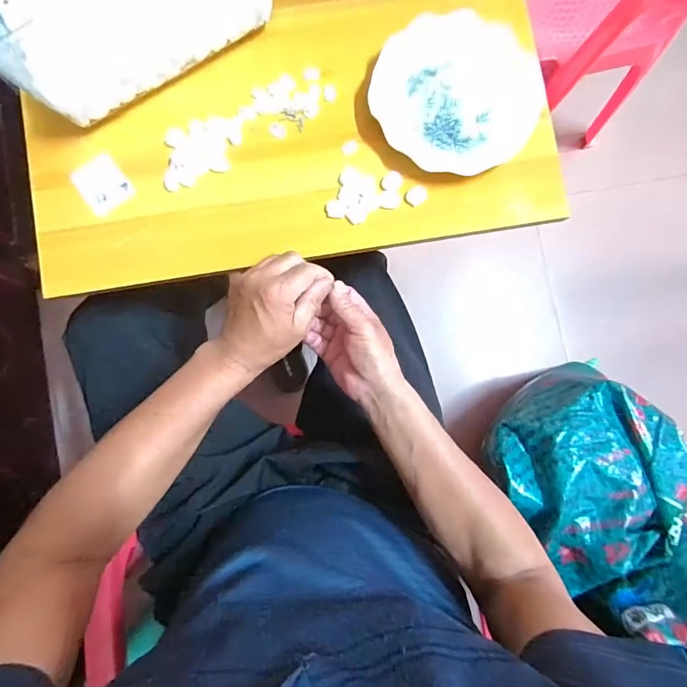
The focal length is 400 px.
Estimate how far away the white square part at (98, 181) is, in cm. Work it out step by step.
Endpoints: (85, 163), (116, 208)
Actual size ≈ 6.1 cm
Size in the image = √((116 - 85)² + (208 - 163)²) = 55 px
Depth = focal length · actual size / size in the image = 400 · 6.1 / 55 = 44.4 cm
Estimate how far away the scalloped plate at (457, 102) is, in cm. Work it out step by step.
Endpoints: (367, 94), (545, 94)
Actual size ≈ 20.3 cm
Size in the image = 545 - 367 = 178 px
Depth = focal length · actual size / size in the image = 400 · 20.3 / 178 = 45.6 cm
